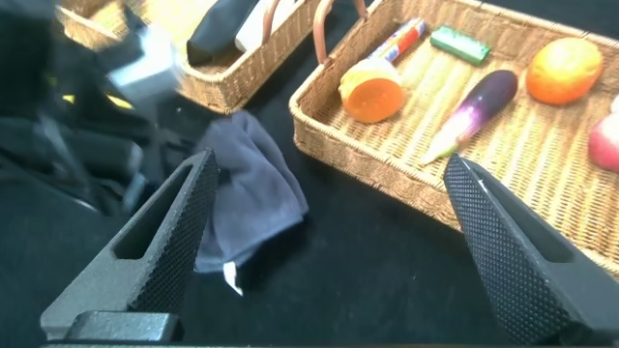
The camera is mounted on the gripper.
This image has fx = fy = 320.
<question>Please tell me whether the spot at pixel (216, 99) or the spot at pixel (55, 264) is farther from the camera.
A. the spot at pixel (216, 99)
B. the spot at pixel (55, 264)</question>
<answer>A</answer>
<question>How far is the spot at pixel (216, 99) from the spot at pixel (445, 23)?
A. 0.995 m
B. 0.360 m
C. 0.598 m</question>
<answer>B</answer>
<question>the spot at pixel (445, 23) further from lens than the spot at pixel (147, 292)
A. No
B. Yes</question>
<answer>B</answer>
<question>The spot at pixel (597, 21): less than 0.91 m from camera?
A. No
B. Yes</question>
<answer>B</answer>
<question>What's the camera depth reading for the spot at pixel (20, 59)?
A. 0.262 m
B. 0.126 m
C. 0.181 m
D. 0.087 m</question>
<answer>C</answer>
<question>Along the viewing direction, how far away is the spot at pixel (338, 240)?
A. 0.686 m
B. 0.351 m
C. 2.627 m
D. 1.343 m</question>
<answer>B</answer>
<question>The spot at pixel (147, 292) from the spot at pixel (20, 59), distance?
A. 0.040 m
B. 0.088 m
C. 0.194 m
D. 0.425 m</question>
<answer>C</answer>
